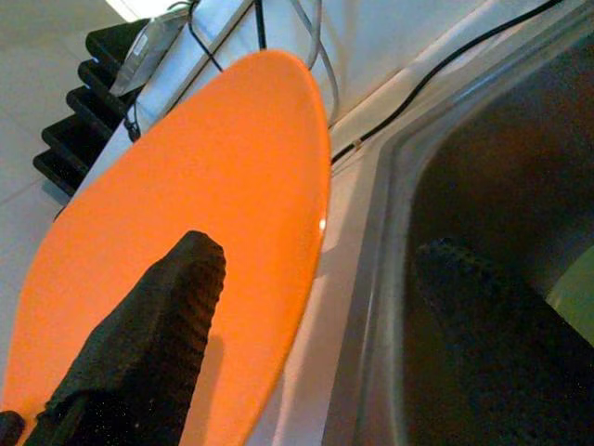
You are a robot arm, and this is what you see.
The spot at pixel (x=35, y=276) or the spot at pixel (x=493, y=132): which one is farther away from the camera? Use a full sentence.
Comparing how far the spot at pixel (x=35, y=276) and the spot at pixel (x=493, y=132) are from the camera, the farther is the spot at pixel (x=493, y=132).
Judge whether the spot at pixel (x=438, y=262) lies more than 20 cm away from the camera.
No
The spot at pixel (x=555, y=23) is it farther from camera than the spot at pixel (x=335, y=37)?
No
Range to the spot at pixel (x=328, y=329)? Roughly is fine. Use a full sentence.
The distance from the camera to the spot at pixel (x=328, y=329) is 22 cm.
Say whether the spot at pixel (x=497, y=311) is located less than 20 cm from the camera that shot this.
Yes
